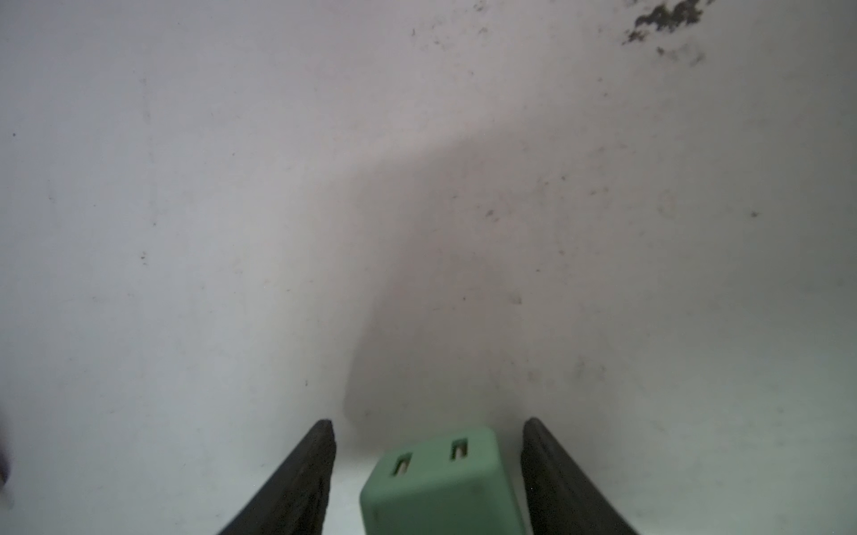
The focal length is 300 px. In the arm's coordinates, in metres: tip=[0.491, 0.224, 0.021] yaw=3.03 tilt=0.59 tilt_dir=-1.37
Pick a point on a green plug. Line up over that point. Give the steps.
Green plug: at (436, 481)
Spot straight below the gripper: (423, 434)
Error right in the image ≈ 0.007 m
Error up in the image ≈ -0.002 m
Image right, in the arm's axes = (cos(yaw), sin(yaw)) = (cos(3.03), sin(3.03)) = (-0.994, 0.111)
Image up, in the arm's axes = (-sin(yaw), cos(yaw)) = (-0.111, -0.994)
Move = error right × image right + error up × image up = 0.007 × (-0.994, 0.111) + (-0.002) × (-0.111, -0.994) = (-0.007, 0.003) m
Goal = tip + move = (0.491, 0.224) + (-0.007, 0.003) = (0.484, 0.227) m
Length of the move = √((-0.007)² + 0.003²) = 0.008 m
Lined up before moving (within 0.02 m)? 0.008 < 0.02, so yes
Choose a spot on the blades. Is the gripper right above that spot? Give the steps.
Blades: at (458, 448)
Spot straight below the gripper: (423, 434)
Error right in the image ≈ 0.011 m
Error up in the image ≈ -0.002 m
Image right, in the arm's axes = (cos(yaw), sin(yaw)) = (cos(3.03), sin(3.03)) = (-0.994, 0.111)
Image up, in the arm's axes = (-sin(yaw), cos(yaw)) = (-0.111, -0.994)
Move = error right × image right + error up × image up = 0.011 × (-0.994, 0.111) + (-0.002) × (-0.111, -0.994) = (-0.011, 0.003) m
Goal = tip + move = (0.491, 0.224) + (-0.011, 0.003) = (0.480, 0.227) m
Length of the move = √((-0.011)² + 0.003²) = 0.011 m
Lined up (within 0.02 m)? 0.011 < 0.02, so yes
